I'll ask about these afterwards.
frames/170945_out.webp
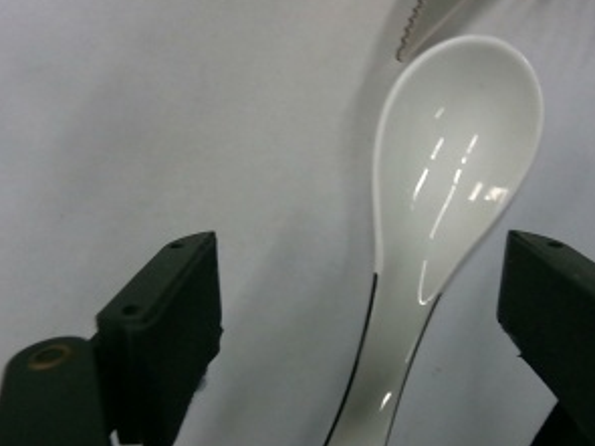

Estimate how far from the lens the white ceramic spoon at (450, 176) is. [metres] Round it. 0.12m
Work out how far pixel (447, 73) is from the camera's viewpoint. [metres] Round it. 0.11m
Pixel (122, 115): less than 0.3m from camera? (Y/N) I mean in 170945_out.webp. Y
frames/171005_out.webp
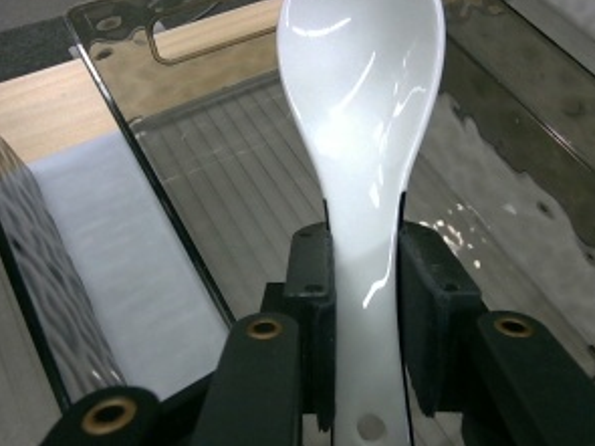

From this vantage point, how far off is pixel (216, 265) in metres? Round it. 0.22m
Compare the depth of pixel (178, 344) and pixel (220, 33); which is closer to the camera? pixel (178, 344)
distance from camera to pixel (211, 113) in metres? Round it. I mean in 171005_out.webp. 0.27m
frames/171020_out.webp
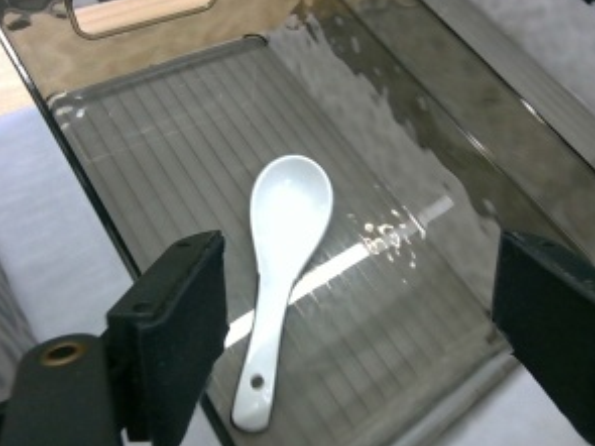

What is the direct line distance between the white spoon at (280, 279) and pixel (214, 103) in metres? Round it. 0.13m
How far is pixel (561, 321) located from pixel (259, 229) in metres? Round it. 0.17m
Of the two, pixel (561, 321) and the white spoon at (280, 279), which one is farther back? the white spoon at (280, 279)
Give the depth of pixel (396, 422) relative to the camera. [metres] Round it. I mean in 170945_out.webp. 0.13m
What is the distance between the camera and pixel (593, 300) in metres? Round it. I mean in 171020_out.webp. 0.07m
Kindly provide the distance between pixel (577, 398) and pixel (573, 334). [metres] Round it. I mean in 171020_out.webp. 0.01m
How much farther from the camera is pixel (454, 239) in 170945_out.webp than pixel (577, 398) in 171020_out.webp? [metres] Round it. 0.05m
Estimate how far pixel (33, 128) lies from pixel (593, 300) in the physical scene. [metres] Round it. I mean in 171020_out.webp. 0.28m
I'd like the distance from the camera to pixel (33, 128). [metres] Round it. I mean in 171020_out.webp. 0.26m
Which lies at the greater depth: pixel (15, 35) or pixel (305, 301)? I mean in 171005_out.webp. pixel (15, 35)
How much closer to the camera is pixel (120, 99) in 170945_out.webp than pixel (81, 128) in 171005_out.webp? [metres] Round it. 0.14m
